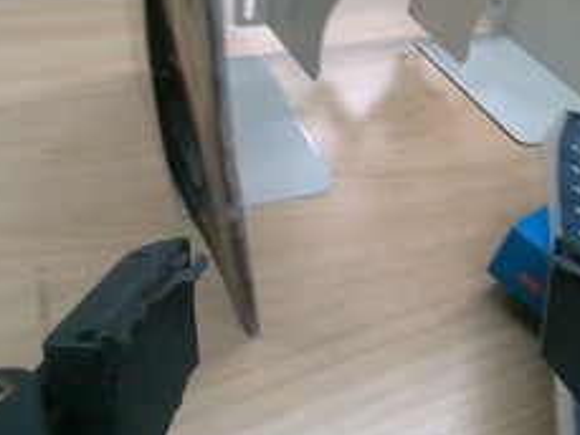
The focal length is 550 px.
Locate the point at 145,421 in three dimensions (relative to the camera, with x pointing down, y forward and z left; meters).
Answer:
(0.028, 0.075, 0.020)

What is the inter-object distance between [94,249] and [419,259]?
154 millimetres

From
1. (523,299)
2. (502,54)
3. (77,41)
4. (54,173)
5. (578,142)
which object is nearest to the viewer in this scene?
(523,299)

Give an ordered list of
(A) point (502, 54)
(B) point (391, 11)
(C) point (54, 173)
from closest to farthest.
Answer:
(C) point (54, 173), (A) point (502, 54), (B) point (391, 11)

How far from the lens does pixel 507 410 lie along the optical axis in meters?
0.216

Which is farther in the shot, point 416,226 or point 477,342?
point 416,226

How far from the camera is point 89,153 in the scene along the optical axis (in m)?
0.299

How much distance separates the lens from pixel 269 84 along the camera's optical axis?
361mm

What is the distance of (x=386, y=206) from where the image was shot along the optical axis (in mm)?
293

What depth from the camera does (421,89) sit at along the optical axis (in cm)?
37.9

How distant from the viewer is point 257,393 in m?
0.212

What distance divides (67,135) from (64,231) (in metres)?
0.073

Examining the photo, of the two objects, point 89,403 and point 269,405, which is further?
point 269,405

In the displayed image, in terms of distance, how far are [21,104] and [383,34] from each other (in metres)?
0.261

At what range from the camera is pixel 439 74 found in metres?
0.395

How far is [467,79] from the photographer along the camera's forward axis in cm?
39.1

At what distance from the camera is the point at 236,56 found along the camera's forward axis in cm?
37.9

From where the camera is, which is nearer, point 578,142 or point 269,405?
point 269,405

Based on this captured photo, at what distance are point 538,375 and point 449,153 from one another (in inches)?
5.88

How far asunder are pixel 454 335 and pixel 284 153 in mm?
139

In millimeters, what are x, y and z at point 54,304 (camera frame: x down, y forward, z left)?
(37, 232, 98)

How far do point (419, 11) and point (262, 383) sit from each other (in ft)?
1.006

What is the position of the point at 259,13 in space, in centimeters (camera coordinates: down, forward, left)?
(-13.3, 36.6, 1.9)
